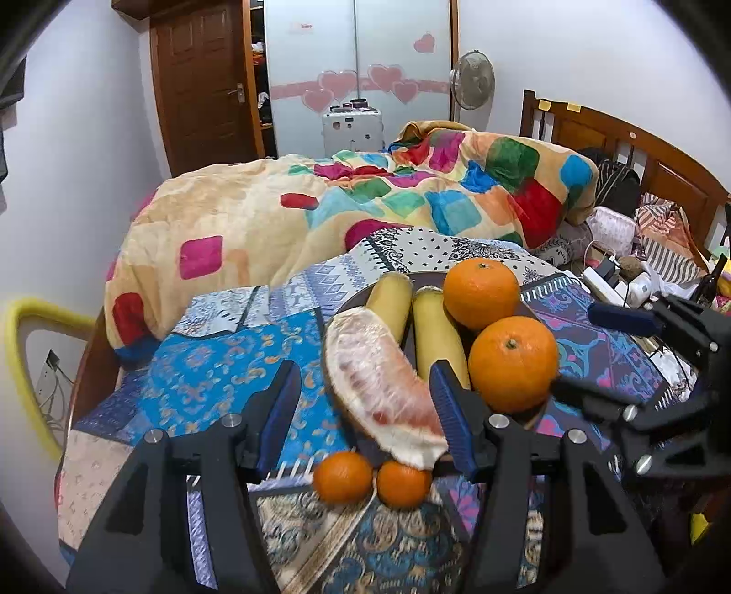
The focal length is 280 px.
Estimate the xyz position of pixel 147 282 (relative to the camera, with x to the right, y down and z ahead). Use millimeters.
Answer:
(-431, -24, 429)

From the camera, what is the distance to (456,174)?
0.74 meters

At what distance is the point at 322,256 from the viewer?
423 mm

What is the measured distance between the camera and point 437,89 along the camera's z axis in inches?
65.65

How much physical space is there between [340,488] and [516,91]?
6.447 feet

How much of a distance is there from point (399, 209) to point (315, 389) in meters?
0.42

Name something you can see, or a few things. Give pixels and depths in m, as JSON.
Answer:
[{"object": "pomelo wedge", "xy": [379, 388], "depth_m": 0.158}, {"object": "patterned cloth", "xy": [219, 365], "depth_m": 0.227}]

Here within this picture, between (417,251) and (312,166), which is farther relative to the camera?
(312,166)

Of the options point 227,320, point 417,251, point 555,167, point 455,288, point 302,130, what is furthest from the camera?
point 302,130

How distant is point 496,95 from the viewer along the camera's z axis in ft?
4.52

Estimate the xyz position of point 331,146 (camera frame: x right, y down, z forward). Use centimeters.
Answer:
(-20.2, -86.4, 147.8)

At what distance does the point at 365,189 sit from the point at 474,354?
541mm

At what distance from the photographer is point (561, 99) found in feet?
3.08

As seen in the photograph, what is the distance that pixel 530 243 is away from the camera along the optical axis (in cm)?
54.6

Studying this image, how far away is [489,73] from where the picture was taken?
122.2cm

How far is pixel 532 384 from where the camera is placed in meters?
0.14

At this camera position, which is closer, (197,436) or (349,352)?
(197,436)

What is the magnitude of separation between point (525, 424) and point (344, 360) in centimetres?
12.9
